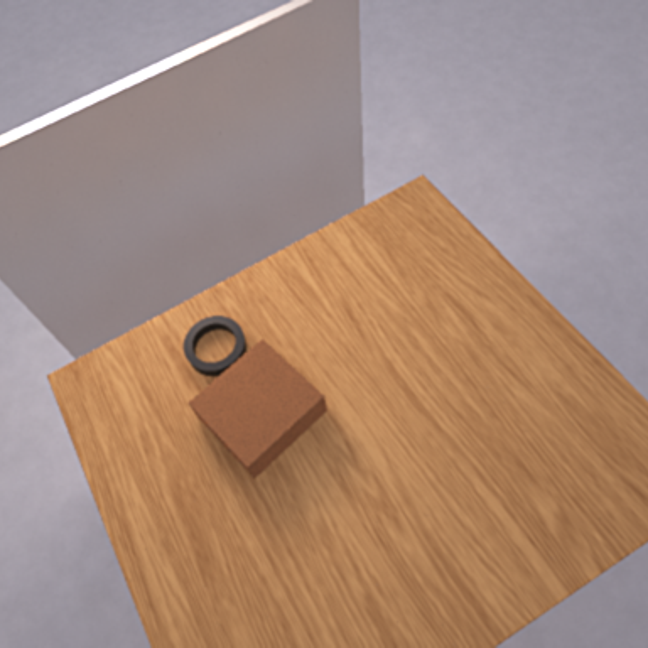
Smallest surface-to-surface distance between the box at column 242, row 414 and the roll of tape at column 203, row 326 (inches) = 0.9
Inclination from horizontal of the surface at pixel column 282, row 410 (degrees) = 0
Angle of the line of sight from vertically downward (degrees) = 30
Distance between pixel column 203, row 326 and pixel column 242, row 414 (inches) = 8.0
